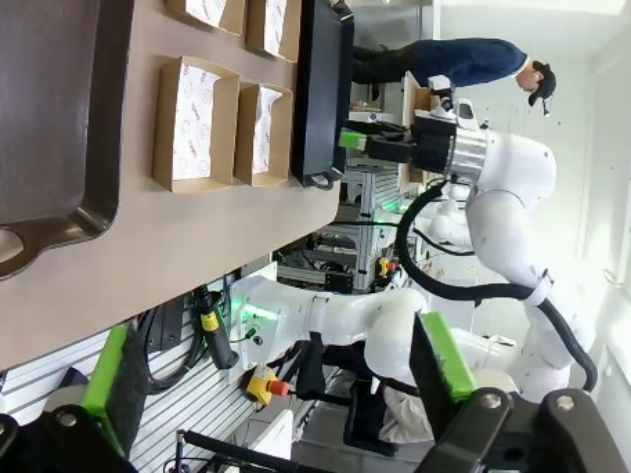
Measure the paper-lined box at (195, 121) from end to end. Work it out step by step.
Actual size ≈ 15.7 cm
Opposite edges: (190, 192), (201, 60)
Apparent size = √((201 - 190)² + (192 - 60)²) = 132 px
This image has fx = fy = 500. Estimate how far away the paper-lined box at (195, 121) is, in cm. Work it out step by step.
Depth = focal length × actual size / apparent size = 500 × 15.7 / 132 = 59.5 cm
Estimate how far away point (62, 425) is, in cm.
8.4
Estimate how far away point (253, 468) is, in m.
0.974
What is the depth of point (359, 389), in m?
2.850
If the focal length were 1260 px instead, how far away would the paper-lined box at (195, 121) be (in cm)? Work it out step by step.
Depth = focal length × actual size / apparent size = 1260 × 15.7 / 132 = 149.9 cm
